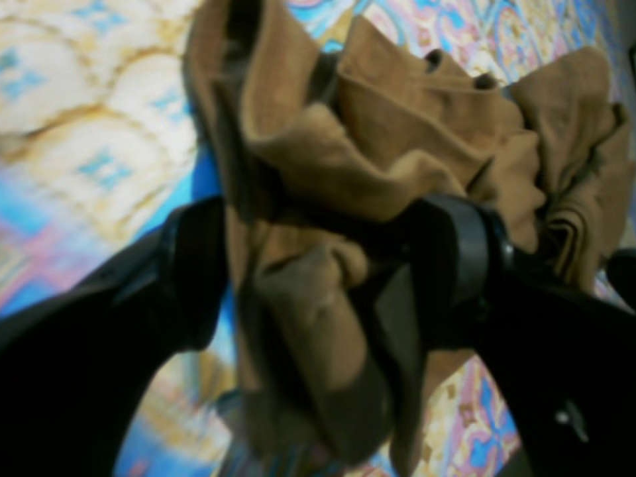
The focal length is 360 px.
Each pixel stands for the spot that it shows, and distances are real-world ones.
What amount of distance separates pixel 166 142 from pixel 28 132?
0.100 feet

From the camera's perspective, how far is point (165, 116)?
104 millimetres

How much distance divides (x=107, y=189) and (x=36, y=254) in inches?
0.85

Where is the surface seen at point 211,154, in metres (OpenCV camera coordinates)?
(-0.030, -0.024, 0.103)

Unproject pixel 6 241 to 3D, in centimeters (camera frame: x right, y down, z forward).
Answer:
(-6.9, 0.1, 8.1)

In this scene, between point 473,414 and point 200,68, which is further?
point 473,414

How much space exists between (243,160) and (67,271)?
0.052 metres

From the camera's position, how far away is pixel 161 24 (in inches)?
4.16

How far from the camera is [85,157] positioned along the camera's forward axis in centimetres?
9.2

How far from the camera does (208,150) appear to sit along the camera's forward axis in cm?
10.4

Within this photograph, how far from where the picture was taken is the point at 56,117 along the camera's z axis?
8.9 centimetres

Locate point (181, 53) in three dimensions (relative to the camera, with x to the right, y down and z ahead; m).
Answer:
(-0.040, -0.055, 0.109)

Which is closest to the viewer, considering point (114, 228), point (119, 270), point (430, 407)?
point (119, 270)

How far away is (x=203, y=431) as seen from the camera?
10.4cm

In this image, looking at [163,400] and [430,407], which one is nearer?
[163,400]

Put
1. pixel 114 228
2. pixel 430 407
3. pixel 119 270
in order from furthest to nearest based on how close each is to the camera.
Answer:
pixel 430 407, pixel 114 228, pixel 119 270

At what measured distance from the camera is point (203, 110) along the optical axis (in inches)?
4.12

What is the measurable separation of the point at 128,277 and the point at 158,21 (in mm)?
77

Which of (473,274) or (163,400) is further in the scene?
(163,400)

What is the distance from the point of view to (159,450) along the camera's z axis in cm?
9.7

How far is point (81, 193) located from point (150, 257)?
0.030 m

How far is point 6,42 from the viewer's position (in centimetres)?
8.4
